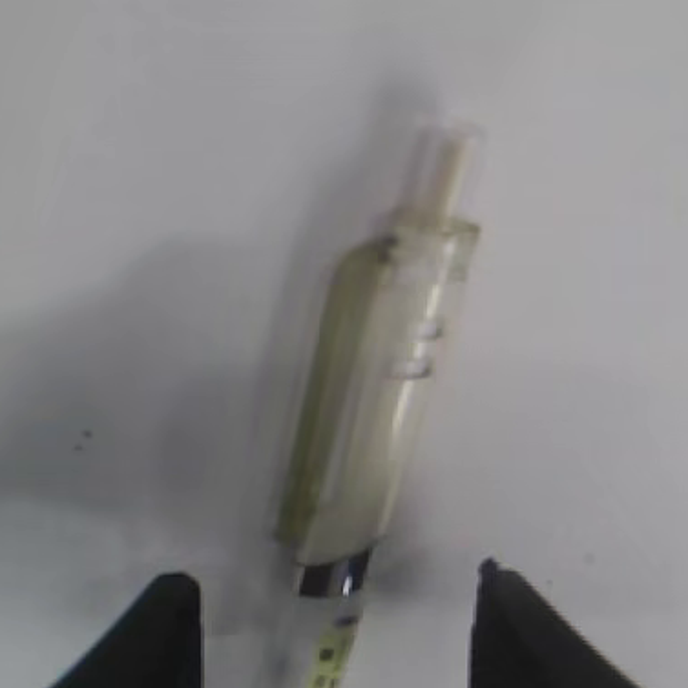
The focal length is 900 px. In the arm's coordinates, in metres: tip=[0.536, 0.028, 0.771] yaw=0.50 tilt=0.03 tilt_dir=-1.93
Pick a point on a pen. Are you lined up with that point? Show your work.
Pen: at (349, 522)
Spot straight below the gripper: (337, 634)
Offset right in the picture: about 0.002 m
Offset up in the picture: about 0.016 m
Picture right, in the arm's axes = (cos(yaw), sin(yaw)) = (cos(0.50), sin(0.50)) = (0.878, 0.479)
Picture up, in the arm's axes = (-sin(yaw), cos(yaw)) = (-0.479, 0.878)
Move = offset right * picture right + offset up * picture up = 0.002 * (0.878, 0.479) + 0.016 * (-0.479, 0.878) = (-0.006, 0.015) m
Goal = tip + move = (0.536, 0.028) + (-0.006, 0.015) = (0.530, 0.043) m
Length of the move = sqrt((-0.006)^2 + 0.015^2) = 0.016 m
Lined up (within 0.02 m)? 0.016 < 0.02, so yes
